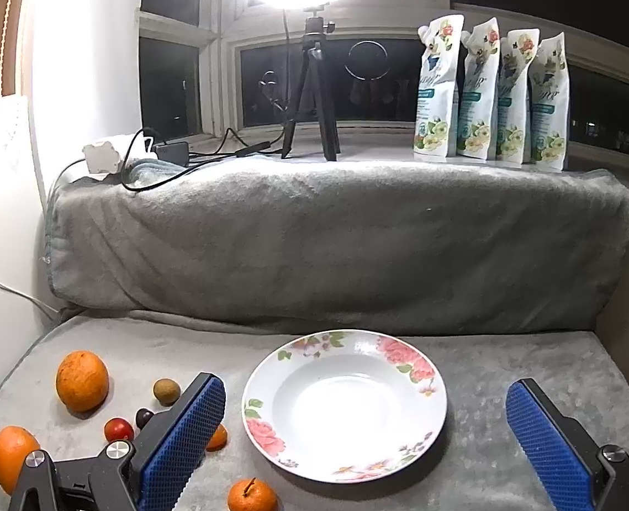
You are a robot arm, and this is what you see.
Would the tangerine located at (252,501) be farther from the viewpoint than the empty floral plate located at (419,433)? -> No
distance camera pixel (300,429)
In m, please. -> Depth: 0.275 metres.
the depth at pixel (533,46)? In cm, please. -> It's about 35.4 centimetres away.
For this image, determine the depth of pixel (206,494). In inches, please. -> Close to 8.7 inches.
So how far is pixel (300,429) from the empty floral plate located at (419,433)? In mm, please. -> My estimate is 106 millimetres.
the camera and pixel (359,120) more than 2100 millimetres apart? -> No
